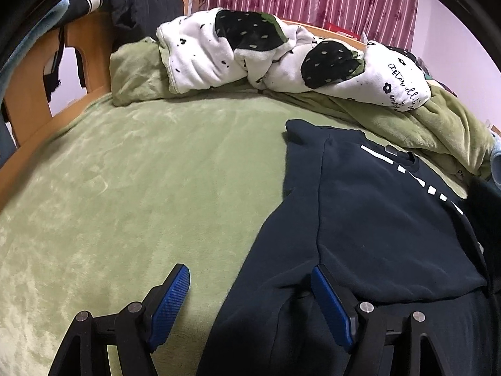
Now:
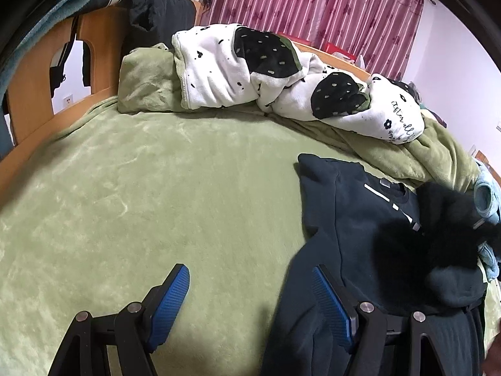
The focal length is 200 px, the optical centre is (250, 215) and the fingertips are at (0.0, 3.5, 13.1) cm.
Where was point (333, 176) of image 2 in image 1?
[322, 139]
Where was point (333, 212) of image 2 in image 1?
[318, 176]
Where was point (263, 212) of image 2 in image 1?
[238, 179]
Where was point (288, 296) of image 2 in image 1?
[252, 266]
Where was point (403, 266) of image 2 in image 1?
[408, 237]
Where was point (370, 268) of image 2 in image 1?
[361, 237]
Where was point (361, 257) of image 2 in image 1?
[348, 222]
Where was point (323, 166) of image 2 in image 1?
[312, 131]
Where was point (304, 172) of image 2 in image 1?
[291, 138]
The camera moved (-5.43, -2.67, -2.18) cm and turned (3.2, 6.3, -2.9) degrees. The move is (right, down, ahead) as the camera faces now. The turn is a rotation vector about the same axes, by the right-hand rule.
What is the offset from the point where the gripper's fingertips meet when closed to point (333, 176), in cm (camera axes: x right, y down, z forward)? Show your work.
In image 1: (322, 139)
Lens distortion: significant, but it mostly cancels in the depth
Without the rotation = (322, 139) rotated by (-3.2, -6.3, 2.9) degrees = (300, 157)
Shift in x = 300 − 333 = -33 px
Pixels from centre = 300 − 250 = 50 px
Depth = (focal length × move right − pixels from centre × move ahead) ÷ shift = (200 × (-5.43) − 50 × (-2.18)) ÷ (-33) = (-1086 − (-109)) ÷ (-33) = -977 ÷ (-33) = 29.6 cm
Right of the camera ≈ 13.2 cm
Down from the camera ≈ -6.2 cm
From the fingertips = (right, down, depth) − fingertips = (13.2, -6.2, 29.6) − (0.0, 3.5, 13.1) = (13.2, -9.7, 16.5) cm
If I closed now, would that point be between the fingertips? no
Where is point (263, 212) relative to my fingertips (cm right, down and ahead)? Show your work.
In image 1: (238, 179)
Lens distortion: small
Without the rotation = (238, 179) rotated by (-3.2, -6.3, 2.9) degrees = (217, 189)
Shift in x = 217 − 263 = -46 px
Pixels from centre = 217 − 250 = -33 px
Depth = (focal length × move right − pixels from centre × move ahead) ÷ shift = (200 × (-5.43) − (-33) × (-2.18)) ÷ (-46) = (-1086 − 71.94) ÷ (-46) = -1157.94 ÷ (-46) = 25.2 cm
Right of the camera = (x − centre x) × depth ÷ focal length = (263 − 250) × 25.2 ÷ 200 = 1.6 cm
Down from the camera = (y − centre y) × depth ÷ focal length = (212 − 215) × 25.2 ÷ 200 = -0.4 cm
From the fingertips = (right, down, depth) − fingertips = (1.6, -0.4, 25.2) − (0.0, 3.5, 13.1) = (1.6, -3.9, 12.1) cm
If I closed now, would that point be between the fingertips? no
